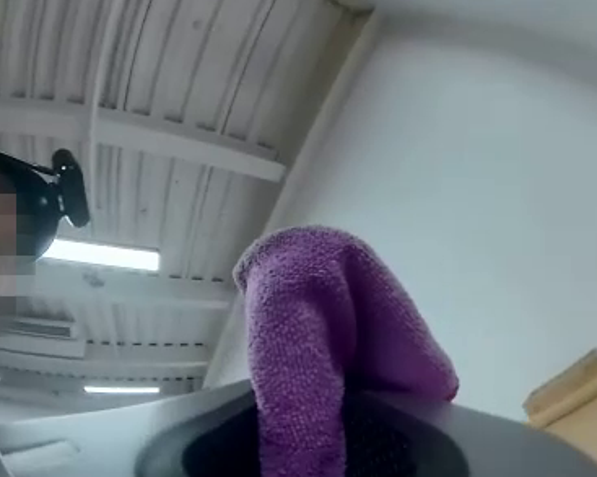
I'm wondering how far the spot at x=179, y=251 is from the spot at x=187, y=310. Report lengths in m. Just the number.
0.97
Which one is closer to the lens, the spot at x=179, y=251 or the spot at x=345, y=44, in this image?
spot at x=345, y=44
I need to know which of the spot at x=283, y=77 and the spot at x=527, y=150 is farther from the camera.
spot at x=283, y=77
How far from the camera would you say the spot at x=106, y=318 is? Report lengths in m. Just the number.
2.44
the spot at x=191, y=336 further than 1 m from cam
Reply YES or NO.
YES
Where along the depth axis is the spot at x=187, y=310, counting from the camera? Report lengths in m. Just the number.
2.80
